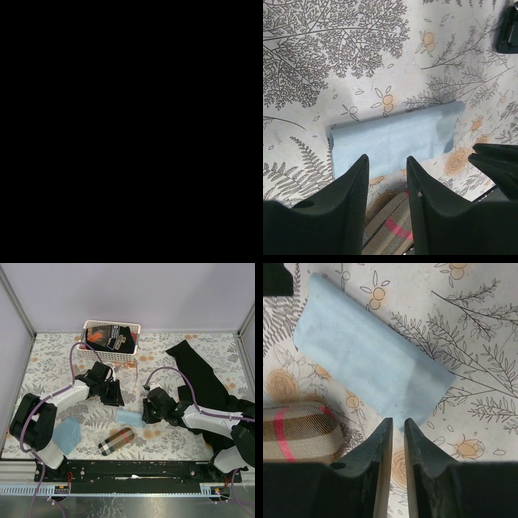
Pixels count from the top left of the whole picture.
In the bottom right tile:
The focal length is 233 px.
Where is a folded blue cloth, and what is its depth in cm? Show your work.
Pixel: (373, 365)
Edge pixels: (304, 311), (434, 408)
Span in pixels = sqrt((434 - 304)**2 + (408 - 311)**2) = 162 px
Physical span ~ 13.8 cm
Distance from the camera = focal length * physical span / span in pixels = 233 * 13.8 / 162 = 19.8 cm
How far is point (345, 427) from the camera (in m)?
0.214
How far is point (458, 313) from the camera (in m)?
0.160
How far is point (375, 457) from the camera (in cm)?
8.5
